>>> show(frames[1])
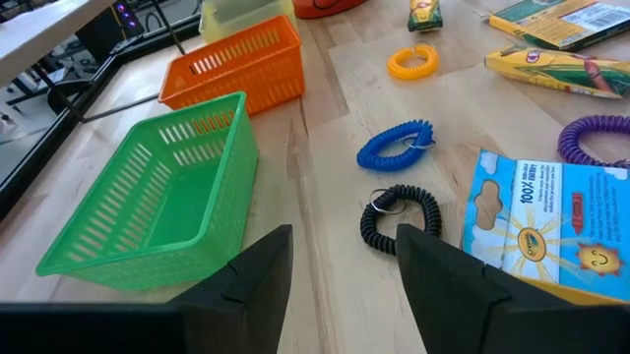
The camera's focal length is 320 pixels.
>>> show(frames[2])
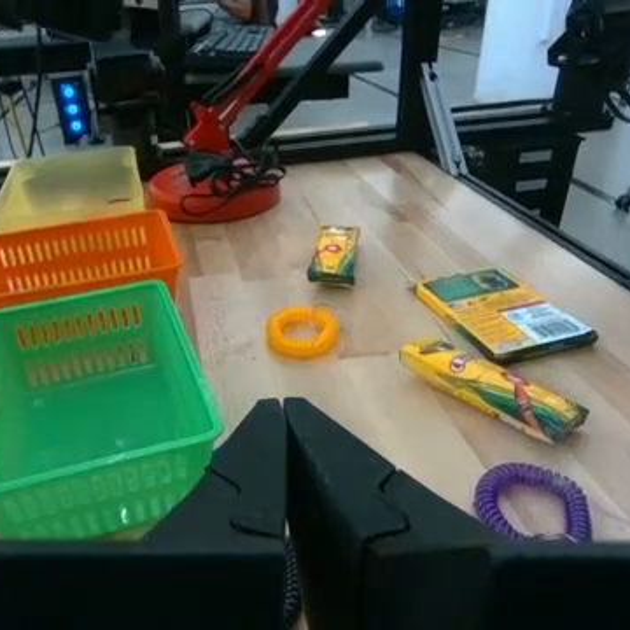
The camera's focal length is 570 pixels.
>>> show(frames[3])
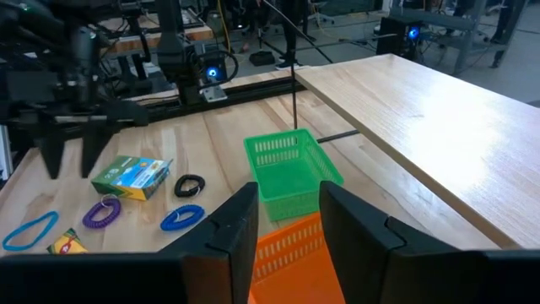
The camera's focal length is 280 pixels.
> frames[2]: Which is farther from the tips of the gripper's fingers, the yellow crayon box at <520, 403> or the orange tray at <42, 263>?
the orange tray
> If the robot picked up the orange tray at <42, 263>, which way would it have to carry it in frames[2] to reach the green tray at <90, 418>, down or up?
down
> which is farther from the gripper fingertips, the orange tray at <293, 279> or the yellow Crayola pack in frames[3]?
the yellow Crayola pack
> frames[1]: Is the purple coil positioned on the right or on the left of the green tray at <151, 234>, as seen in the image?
right
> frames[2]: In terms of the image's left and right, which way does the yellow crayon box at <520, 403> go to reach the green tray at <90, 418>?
left
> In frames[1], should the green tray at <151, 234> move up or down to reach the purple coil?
up
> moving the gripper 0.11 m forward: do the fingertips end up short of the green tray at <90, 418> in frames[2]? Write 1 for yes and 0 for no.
1
